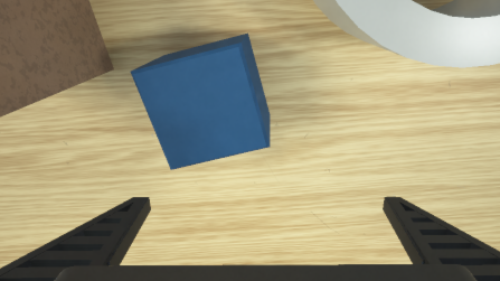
[request] Looking at the image, how far left or right of the fingertips is the cube at pixel (206, 102)?
[reply] Probably 0.8 inches left.
[request] Relative to the gripper, how far over to the left or right is the surface at (365, 119)?
[reply] Approximately 1.9 inches right.
[request] The surface at (27, 142) closer than 10 inches to the fingertips? True or false?
[reply] True.
[request] in gripper frame, up/down to the cube at pixel (206, 102)?
[reply] Just 1.2 inches up.
